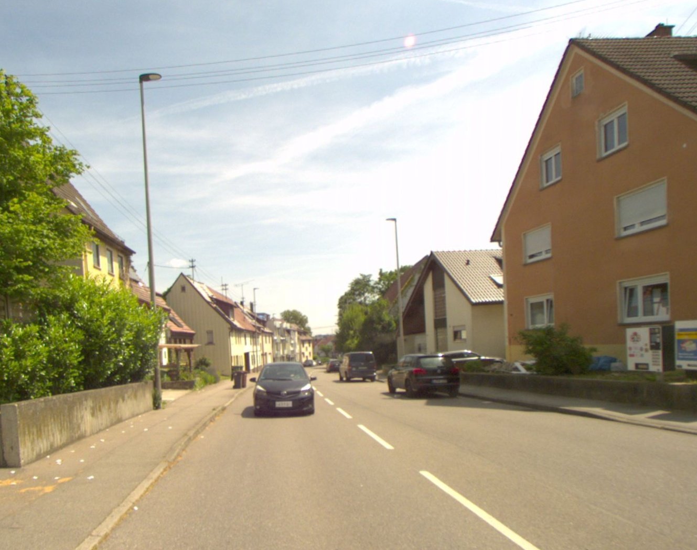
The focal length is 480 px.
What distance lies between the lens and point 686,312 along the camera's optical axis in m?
15.5

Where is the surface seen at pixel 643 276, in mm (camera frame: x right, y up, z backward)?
(8910, -273, -16910)

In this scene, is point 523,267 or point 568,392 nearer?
point 568,392

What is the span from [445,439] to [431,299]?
89.0 ft

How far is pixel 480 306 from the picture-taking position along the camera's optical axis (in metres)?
30.3

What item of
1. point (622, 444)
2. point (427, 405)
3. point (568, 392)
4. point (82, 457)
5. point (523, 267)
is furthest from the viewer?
point (523, 267)

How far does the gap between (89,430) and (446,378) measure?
40.8 ft

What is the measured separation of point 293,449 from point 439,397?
11.3 meters

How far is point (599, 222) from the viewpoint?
18.8 m

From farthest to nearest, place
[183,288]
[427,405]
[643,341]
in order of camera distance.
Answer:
[183,288] > [427,405] > [643,341]

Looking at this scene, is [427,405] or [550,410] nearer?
[550,410]

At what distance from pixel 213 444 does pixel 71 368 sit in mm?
3091

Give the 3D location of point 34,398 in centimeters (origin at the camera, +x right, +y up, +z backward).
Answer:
(-539, -205, -720)

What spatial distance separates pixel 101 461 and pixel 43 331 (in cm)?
320

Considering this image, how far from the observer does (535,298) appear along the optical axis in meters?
22.1

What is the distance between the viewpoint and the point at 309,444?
8.80 meters

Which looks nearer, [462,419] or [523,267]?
[462,419]

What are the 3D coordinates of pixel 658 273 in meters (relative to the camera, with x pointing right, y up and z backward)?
(9.04, -0.18, -16.43)

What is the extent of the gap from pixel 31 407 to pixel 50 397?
0.82 metres

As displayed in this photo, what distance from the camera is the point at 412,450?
27.1ft

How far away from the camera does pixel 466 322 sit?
101 ft

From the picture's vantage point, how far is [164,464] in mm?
6672

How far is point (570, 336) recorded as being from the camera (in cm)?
1983
